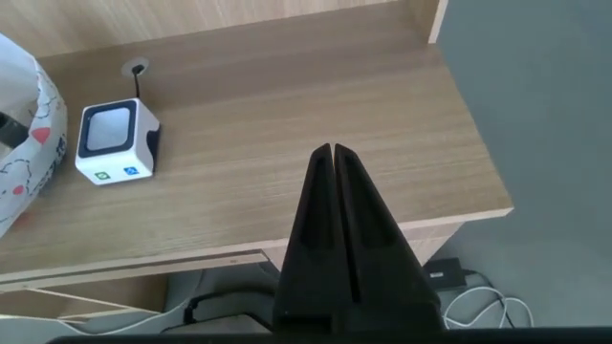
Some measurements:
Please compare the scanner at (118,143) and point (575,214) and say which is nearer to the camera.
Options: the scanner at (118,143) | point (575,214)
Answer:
the scanner at (118,143)
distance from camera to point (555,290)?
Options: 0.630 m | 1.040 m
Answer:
1.040 m
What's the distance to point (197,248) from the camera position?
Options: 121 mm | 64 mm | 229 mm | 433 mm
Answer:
433 mm
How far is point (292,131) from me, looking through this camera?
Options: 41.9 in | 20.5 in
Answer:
20.5 in
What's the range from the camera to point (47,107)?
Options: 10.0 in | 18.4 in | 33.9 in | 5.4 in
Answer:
18.4 in
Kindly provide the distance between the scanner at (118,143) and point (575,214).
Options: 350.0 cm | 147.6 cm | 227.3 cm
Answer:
147.6 cm
